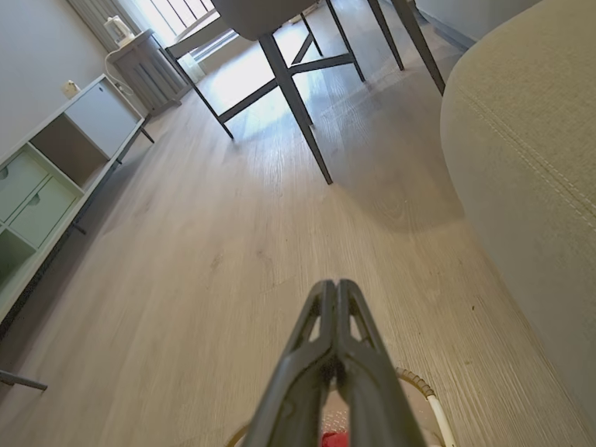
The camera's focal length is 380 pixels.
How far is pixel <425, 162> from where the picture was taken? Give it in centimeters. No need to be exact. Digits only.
93

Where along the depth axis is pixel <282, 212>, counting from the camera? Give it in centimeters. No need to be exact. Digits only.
117

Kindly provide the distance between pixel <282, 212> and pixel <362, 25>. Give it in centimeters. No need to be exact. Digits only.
143

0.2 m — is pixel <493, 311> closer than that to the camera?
no

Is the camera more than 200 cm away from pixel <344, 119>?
no

